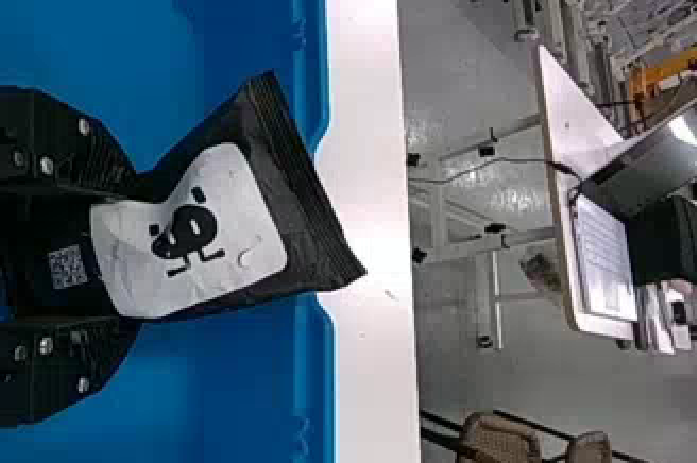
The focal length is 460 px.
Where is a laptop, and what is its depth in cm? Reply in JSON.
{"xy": [672, 153], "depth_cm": 90.6}
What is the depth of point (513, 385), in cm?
220.3
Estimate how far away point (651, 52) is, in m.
4.774
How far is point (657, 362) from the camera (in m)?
4.321
